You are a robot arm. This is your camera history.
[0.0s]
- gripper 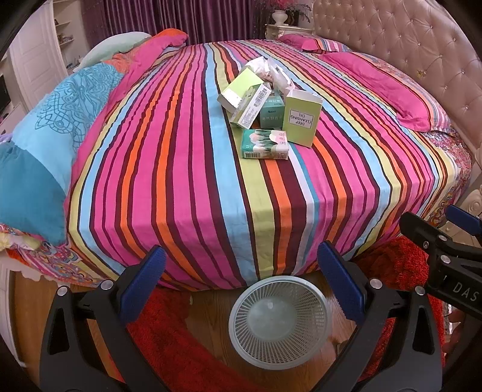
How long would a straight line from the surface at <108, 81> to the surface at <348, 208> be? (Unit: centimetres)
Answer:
76.7 centimeters
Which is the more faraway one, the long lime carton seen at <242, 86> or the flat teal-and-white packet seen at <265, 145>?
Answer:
the long lime carton
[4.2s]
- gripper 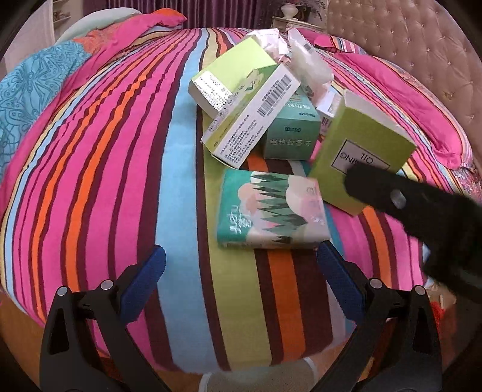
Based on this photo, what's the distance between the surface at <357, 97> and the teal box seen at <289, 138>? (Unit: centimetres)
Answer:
6.7 centimeters
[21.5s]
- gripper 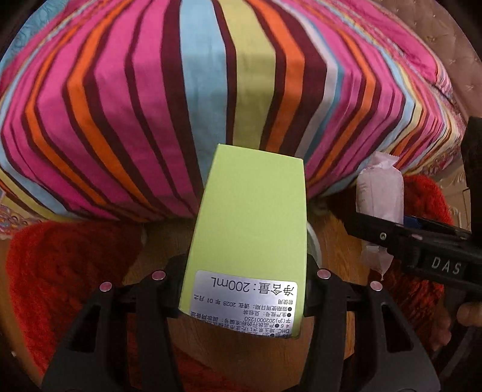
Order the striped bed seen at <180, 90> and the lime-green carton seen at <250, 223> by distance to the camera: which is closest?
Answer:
the lime-green carton
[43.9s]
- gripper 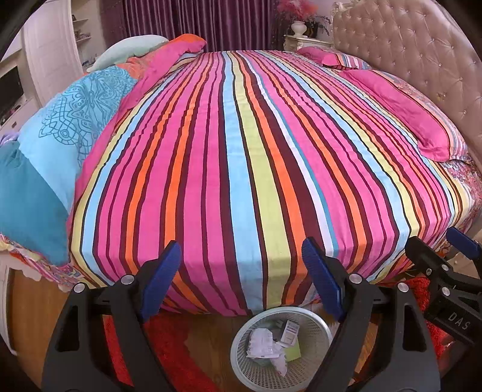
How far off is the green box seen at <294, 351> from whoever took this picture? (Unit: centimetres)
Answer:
38.7 centimeters
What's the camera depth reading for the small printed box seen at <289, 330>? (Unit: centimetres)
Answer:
41.7 centimeters
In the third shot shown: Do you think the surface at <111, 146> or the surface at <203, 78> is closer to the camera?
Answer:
the surface at <203, 78>
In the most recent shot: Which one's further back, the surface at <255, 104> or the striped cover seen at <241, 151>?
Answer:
the surface at <255, 104>
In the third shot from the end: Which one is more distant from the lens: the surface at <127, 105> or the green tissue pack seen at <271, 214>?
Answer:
the surface at <127, 105>
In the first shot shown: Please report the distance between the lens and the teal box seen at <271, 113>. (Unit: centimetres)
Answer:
30.2 centimeters
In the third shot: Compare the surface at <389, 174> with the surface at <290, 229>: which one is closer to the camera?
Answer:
the surface at <290, 229>
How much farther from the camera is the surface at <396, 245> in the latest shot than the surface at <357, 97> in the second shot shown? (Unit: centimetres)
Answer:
12.0 centimeters
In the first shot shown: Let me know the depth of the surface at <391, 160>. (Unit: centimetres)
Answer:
28.1 centimeters
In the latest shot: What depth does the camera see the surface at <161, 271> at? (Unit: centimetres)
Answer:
8.2 centimeters
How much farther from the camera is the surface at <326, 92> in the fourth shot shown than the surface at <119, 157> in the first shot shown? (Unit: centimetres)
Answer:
22.0 centimeters
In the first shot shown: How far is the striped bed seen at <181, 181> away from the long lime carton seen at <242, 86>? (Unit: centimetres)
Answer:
21.4 centimeters
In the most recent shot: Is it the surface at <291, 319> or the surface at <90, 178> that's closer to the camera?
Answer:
the surface at <90, 178>
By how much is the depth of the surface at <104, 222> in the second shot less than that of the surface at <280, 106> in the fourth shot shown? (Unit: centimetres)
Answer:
30.9 centimeters
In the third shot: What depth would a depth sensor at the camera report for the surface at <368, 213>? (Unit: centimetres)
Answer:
12.1 centimeters
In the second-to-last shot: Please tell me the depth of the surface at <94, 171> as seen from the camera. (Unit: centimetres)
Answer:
15.1 centimeters
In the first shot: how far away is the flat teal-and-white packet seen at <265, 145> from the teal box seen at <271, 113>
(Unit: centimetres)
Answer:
8.3 centimeters
